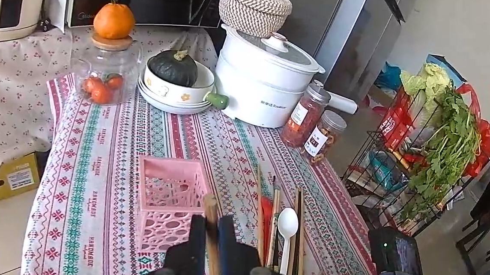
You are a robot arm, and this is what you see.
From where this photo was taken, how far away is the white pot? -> 51.3 cm
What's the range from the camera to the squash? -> 49.0 cm
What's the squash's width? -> 10.2 cm
